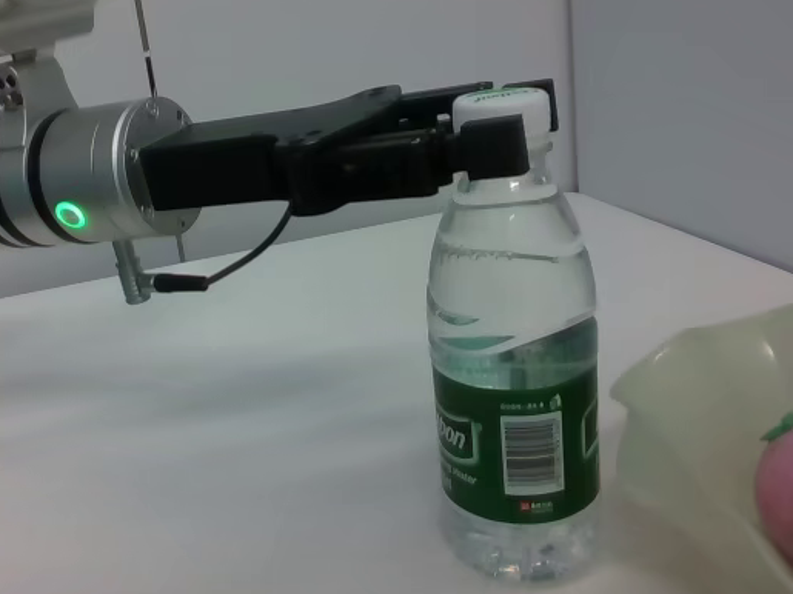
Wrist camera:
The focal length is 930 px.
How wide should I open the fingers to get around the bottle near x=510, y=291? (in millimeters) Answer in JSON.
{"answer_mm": 57}
